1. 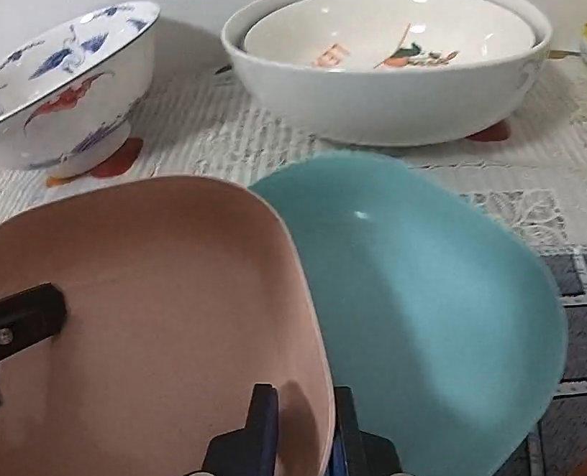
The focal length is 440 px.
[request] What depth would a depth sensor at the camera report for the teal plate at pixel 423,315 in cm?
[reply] Around 16.4 centimetres
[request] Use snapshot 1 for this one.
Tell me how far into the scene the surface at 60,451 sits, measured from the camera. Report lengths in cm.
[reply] Around 12.3 centimetres
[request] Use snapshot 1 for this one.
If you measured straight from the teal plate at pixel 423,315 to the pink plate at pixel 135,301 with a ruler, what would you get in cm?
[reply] Around 10.9 centimetres
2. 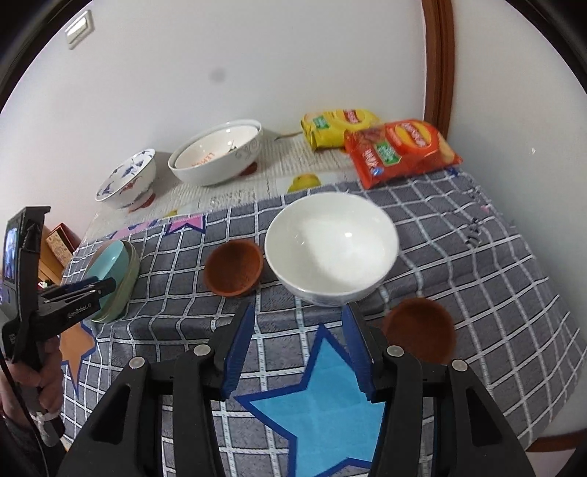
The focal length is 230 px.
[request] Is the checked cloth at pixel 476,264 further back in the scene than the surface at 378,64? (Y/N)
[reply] N
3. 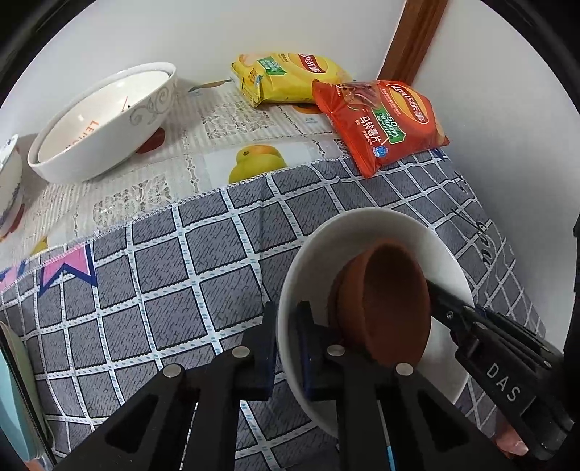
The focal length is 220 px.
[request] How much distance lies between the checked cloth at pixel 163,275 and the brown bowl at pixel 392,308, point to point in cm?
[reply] Around 14.9 centimetres
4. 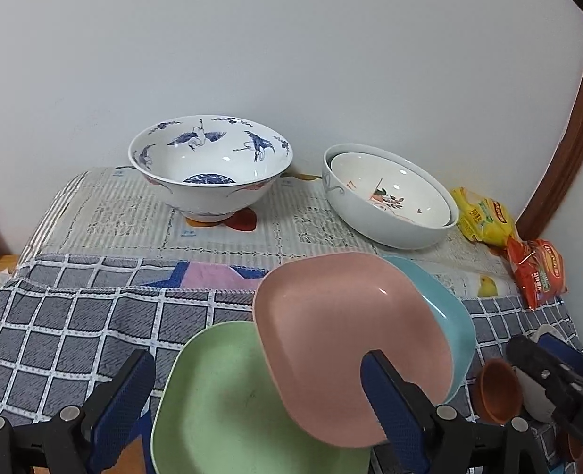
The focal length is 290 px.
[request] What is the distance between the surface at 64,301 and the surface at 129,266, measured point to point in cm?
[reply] Around 7.5 centimetres
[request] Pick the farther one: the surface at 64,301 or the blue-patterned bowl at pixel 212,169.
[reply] The blue-patterned bowl at pixel 212,169
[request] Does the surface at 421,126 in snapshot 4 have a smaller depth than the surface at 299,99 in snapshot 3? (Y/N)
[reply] N
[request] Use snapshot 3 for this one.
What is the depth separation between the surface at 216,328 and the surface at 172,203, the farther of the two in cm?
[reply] Around 2.9 centimetres
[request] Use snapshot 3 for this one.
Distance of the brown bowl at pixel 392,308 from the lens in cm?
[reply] Around 11.9 centimetres
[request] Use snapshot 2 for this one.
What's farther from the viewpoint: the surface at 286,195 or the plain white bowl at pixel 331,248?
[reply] The surface at 286,195
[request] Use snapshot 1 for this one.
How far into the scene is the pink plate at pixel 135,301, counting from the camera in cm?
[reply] Around 15.6 centimetres
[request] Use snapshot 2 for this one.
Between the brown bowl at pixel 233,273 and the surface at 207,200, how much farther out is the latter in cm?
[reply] Around 9.8 centimetres
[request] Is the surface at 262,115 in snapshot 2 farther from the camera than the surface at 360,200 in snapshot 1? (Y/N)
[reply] Y
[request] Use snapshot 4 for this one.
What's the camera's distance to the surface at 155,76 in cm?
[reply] Around 32.1 centimetres
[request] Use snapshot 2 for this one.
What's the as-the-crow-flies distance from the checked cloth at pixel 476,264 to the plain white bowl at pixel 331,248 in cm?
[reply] Around 18.2 centimetres
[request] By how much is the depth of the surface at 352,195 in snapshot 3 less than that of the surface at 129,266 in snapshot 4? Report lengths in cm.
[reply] 6.3 centimetres
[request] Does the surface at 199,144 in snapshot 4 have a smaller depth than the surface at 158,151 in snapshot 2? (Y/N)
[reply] Y
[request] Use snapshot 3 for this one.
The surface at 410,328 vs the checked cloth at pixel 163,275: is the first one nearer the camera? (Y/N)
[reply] Y
